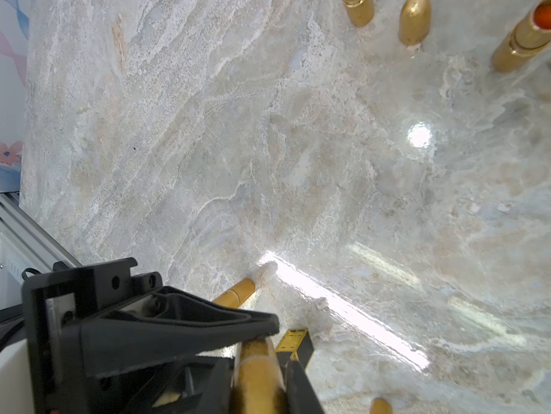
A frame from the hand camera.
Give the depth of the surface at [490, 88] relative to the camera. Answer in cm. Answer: 20
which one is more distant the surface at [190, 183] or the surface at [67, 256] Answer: surface at [67, 256]
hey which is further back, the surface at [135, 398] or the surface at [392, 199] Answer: surface at [392, 199]
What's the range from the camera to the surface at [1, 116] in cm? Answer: 47
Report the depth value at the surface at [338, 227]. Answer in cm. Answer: 25
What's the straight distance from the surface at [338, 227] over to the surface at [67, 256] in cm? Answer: 43
